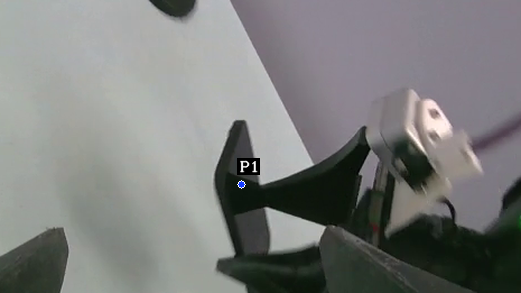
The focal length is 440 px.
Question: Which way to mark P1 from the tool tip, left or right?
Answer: Right for mark P1.

